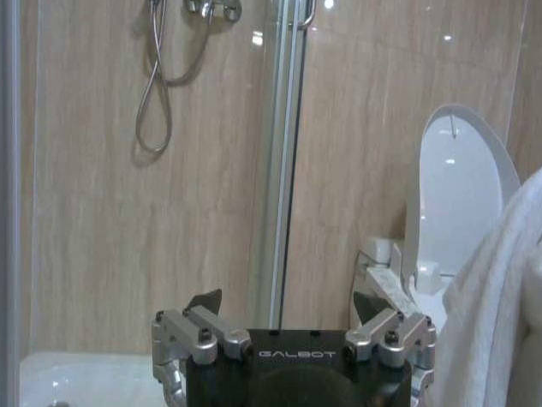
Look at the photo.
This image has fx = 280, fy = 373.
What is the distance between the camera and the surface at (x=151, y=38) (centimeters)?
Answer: About 99 cm.
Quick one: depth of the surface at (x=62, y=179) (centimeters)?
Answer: About 96 cm.
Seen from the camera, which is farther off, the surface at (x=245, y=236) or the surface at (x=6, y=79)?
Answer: The surface at (x=245, y=236).
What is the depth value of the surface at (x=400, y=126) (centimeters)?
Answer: About 117 cm.
